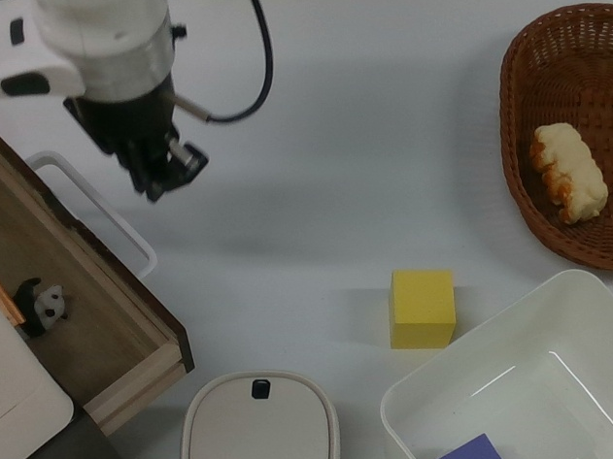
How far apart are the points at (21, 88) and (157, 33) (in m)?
0.10
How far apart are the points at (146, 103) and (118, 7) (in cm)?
10.3
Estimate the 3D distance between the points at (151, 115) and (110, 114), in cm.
2.9
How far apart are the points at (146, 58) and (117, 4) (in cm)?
5.6
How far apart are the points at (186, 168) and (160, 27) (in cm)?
13.9
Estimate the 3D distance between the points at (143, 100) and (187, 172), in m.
0.08
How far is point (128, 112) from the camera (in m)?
0.62
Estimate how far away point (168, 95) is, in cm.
64.0
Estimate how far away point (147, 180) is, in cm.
73.7
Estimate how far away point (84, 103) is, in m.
0.62
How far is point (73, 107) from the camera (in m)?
0.70
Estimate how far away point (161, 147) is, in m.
0.67
